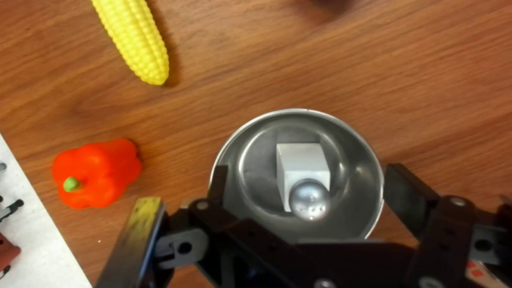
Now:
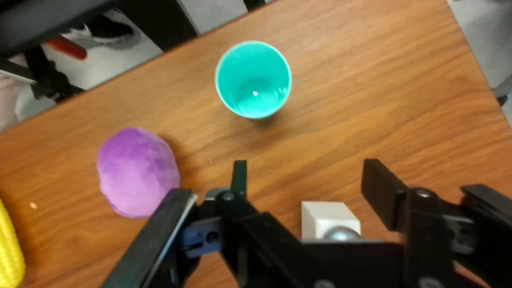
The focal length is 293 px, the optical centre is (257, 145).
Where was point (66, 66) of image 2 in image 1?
out of view
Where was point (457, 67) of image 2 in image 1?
out of view
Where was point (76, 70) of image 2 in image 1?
out of view
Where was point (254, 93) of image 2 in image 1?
out of view
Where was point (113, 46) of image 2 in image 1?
out of view
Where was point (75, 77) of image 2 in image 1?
out of view
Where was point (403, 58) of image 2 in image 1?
out of view
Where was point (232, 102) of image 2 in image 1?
out of view
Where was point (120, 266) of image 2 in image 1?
on the gripper
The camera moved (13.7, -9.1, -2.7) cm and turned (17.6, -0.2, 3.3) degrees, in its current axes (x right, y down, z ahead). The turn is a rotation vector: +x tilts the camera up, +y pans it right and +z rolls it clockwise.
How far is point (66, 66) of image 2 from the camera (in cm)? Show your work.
In image 1: out of view, so can't triangulate
Estimated depth ≈ 105.2 cm
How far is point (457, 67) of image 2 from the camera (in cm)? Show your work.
In image 1: out of view, so can't triangulate
Estimated depth ≈ 26.4 cm
